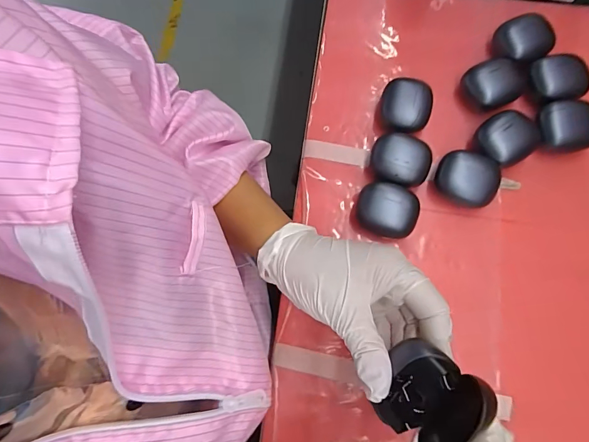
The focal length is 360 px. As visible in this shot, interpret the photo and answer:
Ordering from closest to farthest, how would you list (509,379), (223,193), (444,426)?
1. (444,426)
2. (223,193)
3. (509,379)

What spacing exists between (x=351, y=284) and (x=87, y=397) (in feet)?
0.52

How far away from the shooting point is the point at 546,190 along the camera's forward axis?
1.165 feet

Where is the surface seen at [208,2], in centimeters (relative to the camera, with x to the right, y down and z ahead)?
(-43.3, -110.0, 182.3)

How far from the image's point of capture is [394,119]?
36.2 centimetres

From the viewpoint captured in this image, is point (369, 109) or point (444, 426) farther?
point (369, 109)

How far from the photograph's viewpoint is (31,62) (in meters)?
0.14

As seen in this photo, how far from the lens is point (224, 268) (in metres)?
0.24

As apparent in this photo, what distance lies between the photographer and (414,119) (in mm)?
361

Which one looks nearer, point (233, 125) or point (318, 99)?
point (233, 125)

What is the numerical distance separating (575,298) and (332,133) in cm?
27.9

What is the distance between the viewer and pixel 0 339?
0.509 ft

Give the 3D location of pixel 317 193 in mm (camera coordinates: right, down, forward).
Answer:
(24, -28, 368)

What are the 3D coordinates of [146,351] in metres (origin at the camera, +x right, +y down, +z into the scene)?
(-0.088, 0.078, 0.215)

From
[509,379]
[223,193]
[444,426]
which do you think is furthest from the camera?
[509,379]

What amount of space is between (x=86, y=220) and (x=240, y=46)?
6.591ft

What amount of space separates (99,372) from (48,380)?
0.03 m

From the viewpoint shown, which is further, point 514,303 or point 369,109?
point 369,109

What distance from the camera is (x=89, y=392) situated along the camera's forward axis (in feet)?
0.63

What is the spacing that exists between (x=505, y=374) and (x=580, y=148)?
230 millimetres

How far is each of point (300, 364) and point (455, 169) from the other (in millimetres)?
232

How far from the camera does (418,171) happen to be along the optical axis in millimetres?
345

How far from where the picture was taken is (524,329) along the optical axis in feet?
1.09
